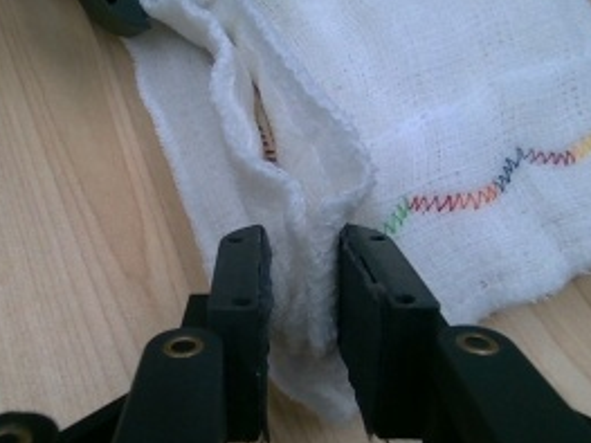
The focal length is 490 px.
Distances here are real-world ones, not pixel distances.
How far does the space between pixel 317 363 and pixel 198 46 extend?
9.6 centimetres

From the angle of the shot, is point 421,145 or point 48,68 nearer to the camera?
point 421,145

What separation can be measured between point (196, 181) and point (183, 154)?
0.037 ft

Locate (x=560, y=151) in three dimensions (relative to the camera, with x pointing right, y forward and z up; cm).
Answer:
(6.9, 13.3, 1.8)

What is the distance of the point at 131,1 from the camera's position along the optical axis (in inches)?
4.53

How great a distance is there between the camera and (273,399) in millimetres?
106

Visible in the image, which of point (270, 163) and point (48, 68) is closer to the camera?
point (270, 163)

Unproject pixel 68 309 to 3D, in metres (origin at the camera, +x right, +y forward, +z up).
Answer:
(-0.057, 0.118, -0.022)

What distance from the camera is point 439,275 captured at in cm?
10.9

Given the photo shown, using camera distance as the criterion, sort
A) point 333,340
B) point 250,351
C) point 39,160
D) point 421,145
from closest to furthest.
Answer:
point 250,351
point 333,340
point 421,145
point 39,160

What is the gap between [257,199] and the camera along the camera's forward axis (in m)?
0.101

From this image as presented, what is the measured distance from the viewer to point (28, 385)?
109 mm

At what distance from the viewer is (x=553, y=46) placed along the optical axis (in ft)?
0.463

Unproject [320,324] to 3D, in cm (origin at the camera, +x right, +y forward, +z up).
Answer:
(0.4, 9.1, -1.9)

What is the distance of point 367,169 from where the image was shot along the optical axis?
9.6cm

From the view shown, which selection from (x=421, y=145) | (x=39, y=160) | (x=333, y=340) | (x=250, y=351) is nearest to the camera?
(x=250, y=351)

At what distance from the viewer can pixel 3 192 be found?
5.09 inches

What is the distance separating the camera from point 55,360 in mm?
112

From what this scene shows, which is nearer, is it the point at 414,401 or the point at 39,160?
the point at 414,401

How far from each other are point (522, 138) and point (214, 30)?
0.082 meters

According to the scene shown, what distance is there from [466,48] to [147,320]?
10.7 centimetres

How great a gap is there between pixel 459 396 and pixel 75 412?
0.087 m

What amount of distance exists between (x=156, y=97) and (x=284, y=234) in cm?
7.0
